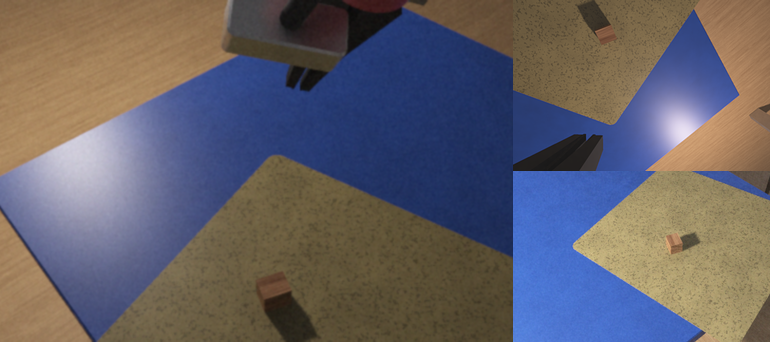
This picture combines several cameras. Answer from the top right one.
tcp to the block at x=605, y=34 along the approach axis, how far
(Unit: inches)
approx. 8.3 in

